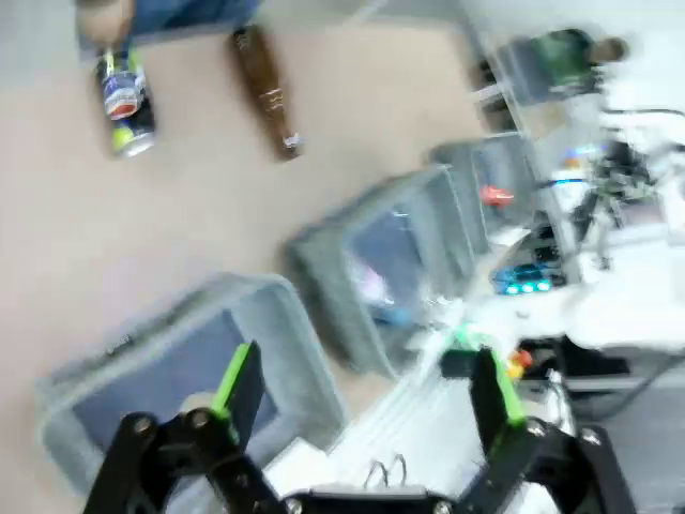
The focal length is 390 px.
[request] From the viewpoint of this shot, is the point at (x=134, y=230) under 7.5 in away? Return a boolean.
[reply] False
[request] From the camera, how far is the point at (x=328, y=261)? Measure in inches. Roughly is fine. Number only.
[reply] 18
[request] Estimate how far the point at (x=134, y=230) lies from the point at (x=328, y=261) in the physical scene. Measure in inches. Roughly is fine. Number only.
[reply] 9
